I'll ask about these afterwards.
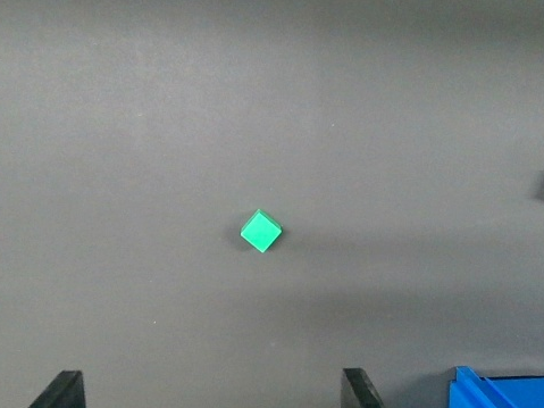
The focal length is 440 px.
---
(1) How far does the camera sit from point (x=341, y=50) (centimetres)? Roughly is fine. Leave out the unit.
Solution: 53
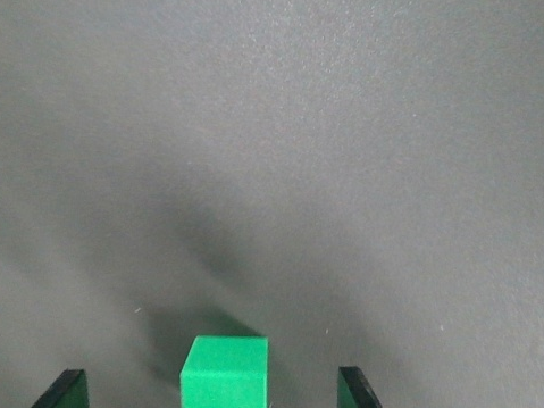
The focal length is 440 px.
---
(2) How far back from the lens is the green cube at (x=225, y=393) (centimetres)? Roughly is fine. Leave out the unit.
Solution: 17
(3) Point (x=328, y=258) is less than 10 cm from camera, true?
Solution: nope
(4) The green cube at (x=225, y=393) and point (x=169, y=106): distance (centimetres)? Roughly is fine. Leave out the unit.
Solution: 12
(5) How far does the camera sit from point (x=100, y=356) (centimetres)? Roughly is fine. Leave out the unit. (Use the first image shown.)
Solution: 58
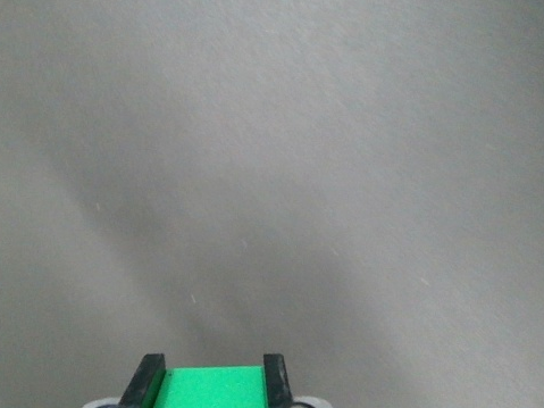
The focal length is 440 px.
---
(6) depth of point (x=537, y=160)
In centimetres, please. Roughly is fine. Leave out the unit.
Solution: 24
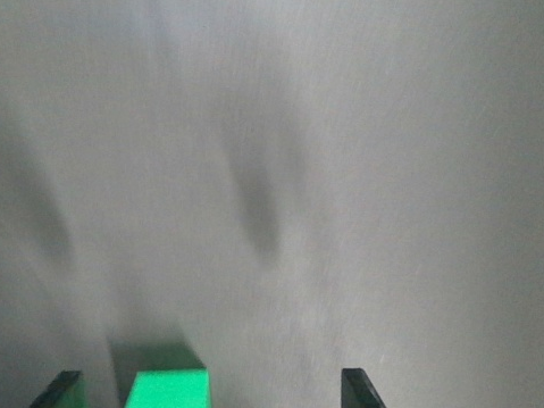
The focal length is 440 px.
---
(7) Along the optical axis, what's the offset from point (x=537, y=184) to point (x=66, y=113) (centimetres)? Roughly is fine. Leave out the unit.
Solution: -3
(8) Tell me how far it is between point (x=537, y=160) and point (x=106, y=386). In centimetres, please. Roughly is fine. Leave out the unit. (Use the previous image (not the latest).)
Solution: 29
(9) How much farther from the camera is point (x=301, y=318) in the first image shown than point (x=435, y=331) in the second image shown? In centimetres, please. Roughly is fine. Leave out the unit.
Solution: 38
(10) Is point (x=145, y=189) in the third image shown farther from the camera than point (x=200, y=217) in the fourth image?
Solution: yep
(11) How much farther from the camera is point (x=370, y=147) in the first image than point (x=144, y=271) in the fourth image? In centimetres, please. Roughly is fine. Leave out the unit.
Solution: 35
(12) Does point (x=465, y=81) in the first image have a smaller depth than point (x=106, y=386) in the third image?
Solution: nope
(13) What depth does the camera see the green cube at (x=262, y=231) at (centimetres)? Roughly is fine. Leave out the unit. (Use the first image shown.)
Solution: 53
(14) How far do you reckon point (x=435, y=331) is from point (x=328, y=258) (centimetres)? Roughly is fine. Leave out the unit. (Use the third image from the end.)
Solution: 6
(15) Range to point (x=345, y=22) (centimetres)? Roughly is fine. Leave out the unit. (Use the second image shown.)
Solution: 19
